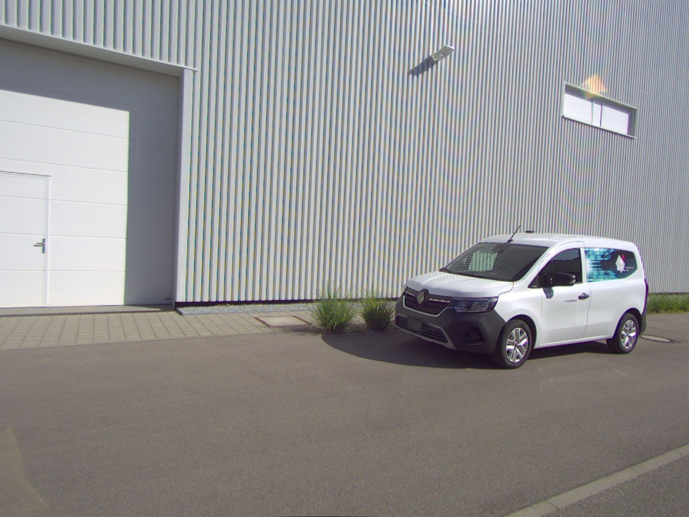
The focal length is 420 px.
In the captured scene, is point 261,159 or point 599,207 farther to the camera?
point 599,207

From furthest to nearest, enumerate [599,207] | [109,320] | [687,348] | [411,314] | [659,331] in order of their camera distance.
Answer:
1. [599,207]
2. [659,331]
3. [687,348]
4. [109,320]
5. [411,314]

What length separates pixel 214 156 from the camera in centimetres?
817

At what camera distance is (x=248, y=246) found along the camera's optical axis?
863 cm

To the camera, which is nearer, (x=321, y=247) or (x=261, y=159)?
(x=261, y=159)

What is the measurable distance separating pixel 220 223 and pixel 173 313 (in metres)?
1.91

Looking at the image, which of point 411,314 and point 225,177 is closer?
point 411,314

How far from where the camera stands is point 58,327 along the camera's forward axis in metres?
5.93

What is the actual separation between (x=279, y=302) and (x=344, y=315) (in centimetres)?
238

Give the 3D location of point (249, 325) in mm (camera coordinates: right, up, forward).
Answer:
(-1570, -1066, 6927)

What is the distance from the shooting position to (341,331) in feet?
22.7

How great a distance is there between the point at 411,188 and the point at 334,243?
8.38 feet

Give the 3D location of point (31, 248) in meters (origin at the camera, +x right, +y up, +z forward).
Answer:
(-5.50, 0.17, 7.25)

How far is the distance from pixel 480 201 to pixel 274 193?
242 inches

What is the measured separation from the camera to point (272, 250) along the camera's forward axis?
8.93m

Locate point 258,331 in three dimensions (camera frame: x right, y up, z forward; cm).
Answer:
(-135, -110, 656)

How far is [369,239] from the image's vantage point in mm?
10179

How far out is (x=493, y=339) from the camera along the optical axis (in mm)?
5442

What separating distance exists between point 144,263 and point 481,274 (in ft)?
20.5

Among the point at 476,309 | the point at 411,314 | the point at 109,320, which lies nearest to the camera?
the point at 476,309

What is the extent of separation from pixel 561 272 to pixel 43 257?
8.41m

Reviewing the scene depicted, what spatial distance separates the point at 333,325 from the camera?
22.7ft

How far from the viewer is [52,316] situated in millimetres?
6721
